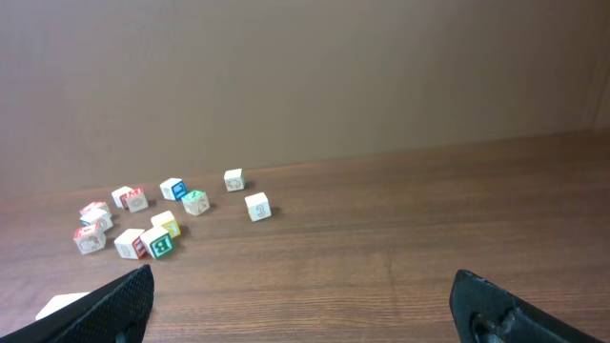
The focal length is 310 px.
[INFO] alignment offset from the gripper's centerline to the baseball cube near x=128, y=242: Left: 235 mm, down: 188 mm.
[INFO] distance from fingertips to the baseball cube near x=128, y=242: 399 mm.
